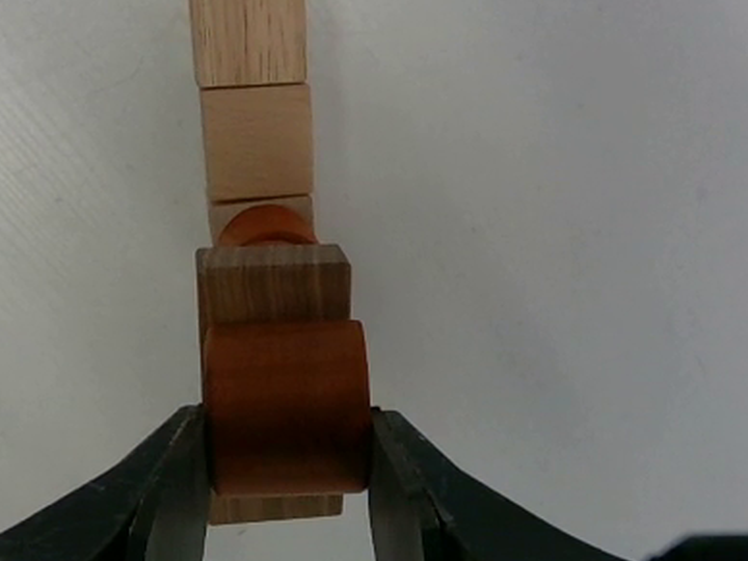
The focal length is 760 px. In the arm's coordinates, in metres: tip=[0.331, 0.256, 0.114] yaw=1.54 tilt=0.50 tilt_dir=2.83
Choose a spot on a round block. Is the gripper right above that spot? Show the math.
Round block: at (288, 405)
Where the gripper would land: (286, 423)
Gap right in the image ≈ -0.001 m
Gap up in the image ≈ 0.009 m
Image right, in the arm's axes = (cos(yaw), sin(yaw)) = (cos(1.54), sin(1.54)) = (0.031, 1.000)
Image up, in the arm's axes = (-sin(yaw), cos(yaw)) = (-1.000, 0.031)
Move = gap right × image right + gap up × image up = -0.001 × (0.031, 1.000) + 0.009 × (-1.000, 0.031) = (-0.009, -0.001) m
Target = tip + move = (0.331, 0.256) + (-0.009, -0.001) = (0.322, 0.255) m
Length of the move = √((-0.009)² + (-0.001)²) = 0.009 m
Lined up (within 0.02 m)? 0.009 < 0.02, so yes
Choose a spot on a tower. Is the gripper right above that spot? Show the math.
Tower: at (249, 89)
Where the gripper would land: (286, 423)
Gap right in the image ≈ 0.001 m
Gap up in the image ≈ 0.056 m
Image right, in the arm's axes = (cos(yaw), sin(yaw)) = (cos(1.54), sin(1.54)) = (0.031, 1.000)
Image up, in the arm's axes = (-sin(yaw), cos(yaw)) = (-1.000, 0.031)
Move = gap right × image right + gap up × image up = 0.001 × (0.031, 1.000) + 0.056 × (-1.000, 0.031) = (-0.056, 0.003) m
Target = tip + move = (0.331, 0.256) + (-0.056, 0.003) = (0.275, 0.259) m
Length of the move = √((-0.056)² + 0.003²) = 0.056 m
Lined up (within 0.02 m)? 0.056 ≥ 0.02, so no
